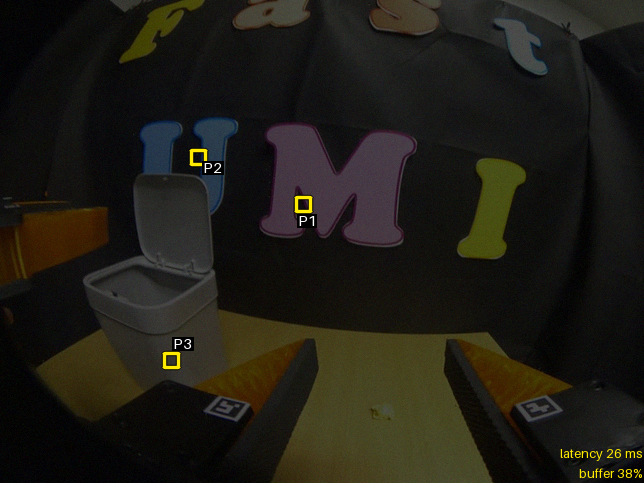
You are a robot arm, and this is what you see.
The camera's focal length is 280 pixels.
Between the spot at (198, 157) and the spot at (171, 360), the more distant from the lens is the spot at (198, 157).
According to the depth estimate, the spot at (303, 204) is 68.8 centimetres from the camera.
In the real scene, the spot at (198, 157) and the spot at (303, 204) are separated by 34.9 centimetres, point to point.
